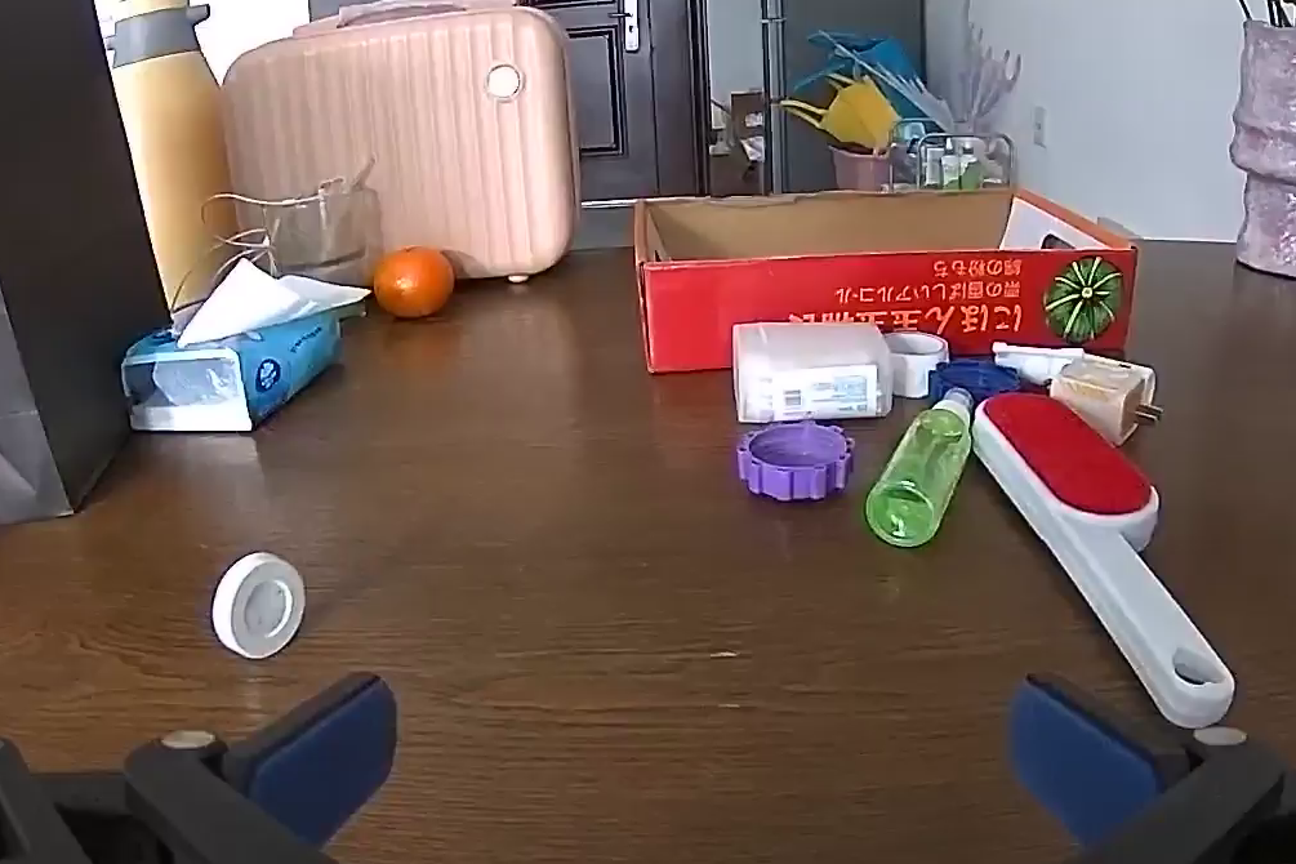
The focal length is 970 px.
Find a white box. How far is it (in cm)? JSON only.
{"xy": [811, 369], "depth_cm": 50.6}
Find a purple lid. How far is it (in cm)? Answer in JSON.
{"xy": [796, 459], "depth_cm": 46.2}
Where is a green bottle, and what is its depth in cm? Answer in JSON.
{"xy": [921, 470], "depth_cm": 41.0}
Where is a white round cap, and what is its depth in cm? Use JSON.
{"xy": [257, 605], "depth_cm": 33.8}
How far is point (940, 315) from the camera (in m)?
0.593
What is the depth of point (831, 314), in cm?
58.7
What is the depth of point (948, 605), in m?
0.361
